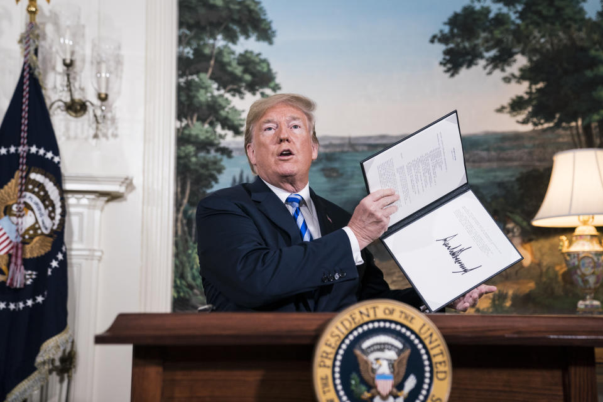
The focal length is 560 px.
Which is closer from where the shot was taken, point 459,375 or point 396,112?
point 459,375

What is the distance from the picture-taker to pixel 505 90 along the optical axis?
4.46 meters

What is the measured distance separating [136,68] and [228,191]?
111 inches

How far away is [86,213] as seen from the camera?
3969 mm

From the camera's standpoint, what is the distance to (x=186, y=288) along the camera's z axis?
13.5ft

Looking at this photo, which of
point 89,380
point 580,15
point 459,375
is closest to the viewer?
point 459,375

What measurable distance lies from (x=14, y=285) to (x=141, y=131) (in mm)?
1425

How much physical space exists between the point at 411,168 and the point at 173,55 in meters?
3.25

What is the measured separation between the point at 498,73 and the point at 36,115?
3.43 metres

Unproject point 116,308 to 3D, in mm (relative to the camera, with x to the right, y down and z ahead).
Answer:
(-1314, 761, 4000)

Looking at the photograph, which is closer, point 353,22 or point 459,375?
point 459,375

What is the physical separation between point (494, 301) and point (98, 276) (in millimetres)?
2870

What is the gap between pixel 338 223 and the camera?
80.9 inches

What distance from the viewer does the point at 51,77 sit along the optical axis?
13.5 feet

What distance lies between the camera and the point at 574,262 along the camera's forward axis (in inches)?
147

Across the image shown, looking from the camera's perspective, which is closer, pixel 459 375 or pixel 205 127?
pixel 459 375

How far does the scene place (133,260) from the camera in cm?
408

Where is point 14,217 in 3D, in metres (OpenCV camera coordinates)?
(-1.77, 0.10, 3.48)

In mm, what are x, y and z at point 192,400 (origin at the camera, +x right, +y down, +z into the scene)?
(-217, 397, 1121)

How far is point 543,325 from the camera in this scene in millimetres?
1077

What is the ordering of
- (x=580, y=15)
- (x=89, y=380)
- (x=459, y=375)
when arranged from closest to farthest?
(x=459, y=375)
(x=89, y=380)
(x=580, y=15)

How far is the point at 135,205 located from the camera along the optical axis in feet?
13.5

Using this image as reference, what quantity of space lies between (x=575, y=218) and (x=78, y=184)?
11.2ft
